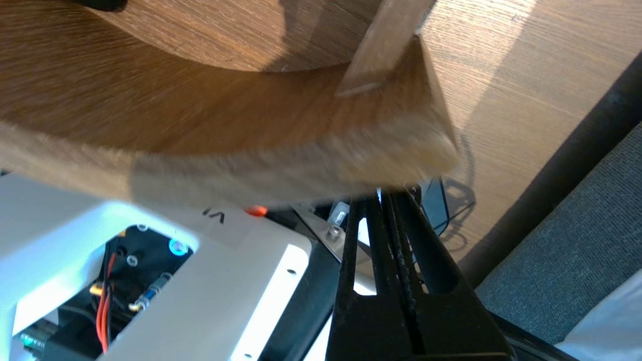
- Estimate how far from the lens the spot at pixel column 613, row 153 is. (Unit: m) Round it. Answer in JSON.
- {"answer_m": 0.61}
- Estimate how far from the lens the spot at pixel column 560, row 137 is. (Unit: m) Round it. Answer in JSON.
- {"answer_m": 0.68}
- Estimate how far from the lens the spot at pixel column 465, row 130 is. (Unit: m) Round it. Answer in JSON.
- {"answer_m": 0.71}
